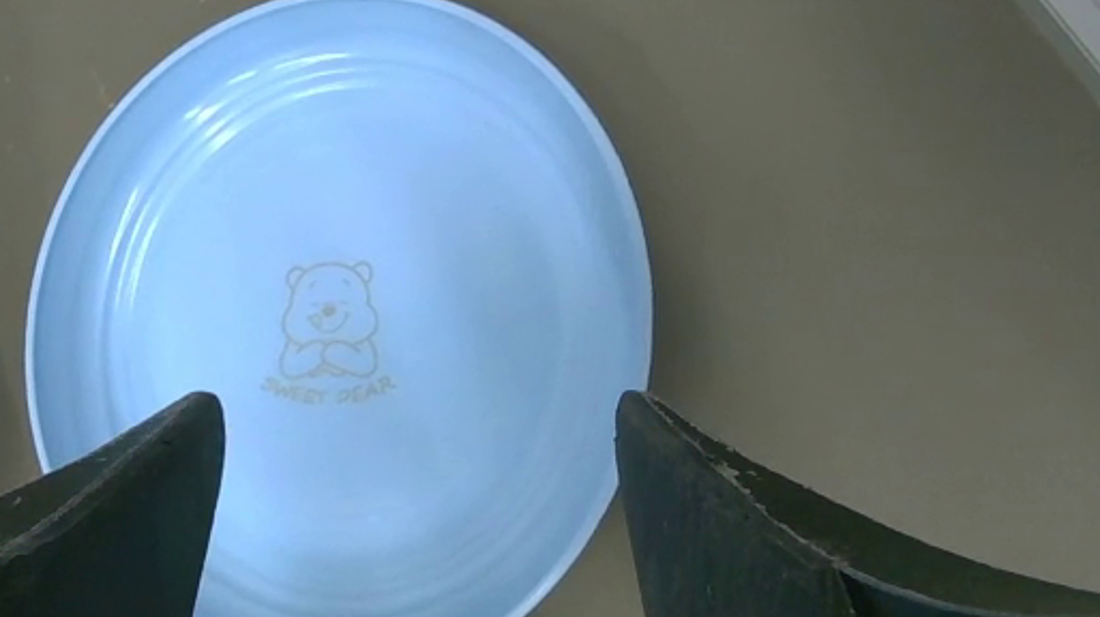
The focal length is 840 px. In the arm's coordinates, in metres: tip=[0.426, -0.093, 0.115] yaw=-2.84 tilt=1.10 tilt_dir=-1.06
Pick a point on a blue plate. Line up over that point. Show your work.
Blue plate: pixel (350, 219)
Going straight down, the gripper lands at: (538, 428)
Error right in the image ~ -0.054 m
Error up in the image ~ 0.061 m
Image right, in the arm's axes = (cos(yaw), sin(yaw)) = (cos(-2.84), sin(-2.84)) = (-0.955, -0.297)
Image up, in the arm's axes = (-sin(yaw), cos(yaw)) = (0.297, -0.955)
Move = error right * image right + error up * image up = -0.054 * (-0.955, -0.297) + 0.061 * (0.297, -0.955) = (0.070, -0.042) m
Goal = tip + move = (0.426, -0.093) + (0.070, -0.042) = (0.496, -0.135) m
Length of the move = sqrt(0.070**2 + (-0.042)**2) = 0.082 m
Lined up already (within 0.02 m)? 0.082 >= 0.02, so no
